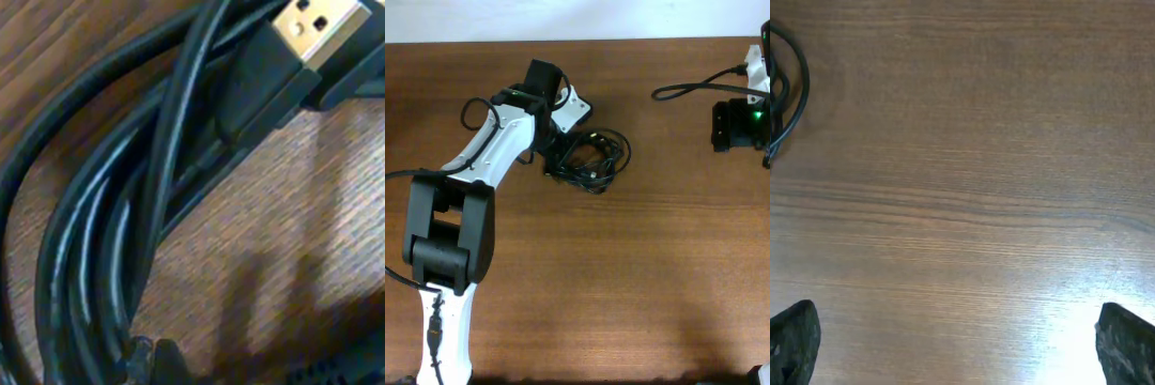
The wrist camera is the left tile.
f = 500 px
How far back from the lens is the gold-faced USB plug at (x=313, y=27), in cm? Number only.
8.3

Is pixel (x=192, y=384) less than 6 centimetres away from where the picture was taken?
nope

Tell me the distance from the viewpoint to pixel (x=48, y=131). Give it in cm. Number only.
10.7

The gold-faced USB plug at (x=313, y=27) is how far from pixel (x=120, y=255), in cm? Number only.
5.4

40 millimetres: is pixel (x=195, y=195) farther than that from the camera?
yep

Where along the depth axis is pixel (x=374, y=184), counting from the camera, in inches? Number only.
4.9

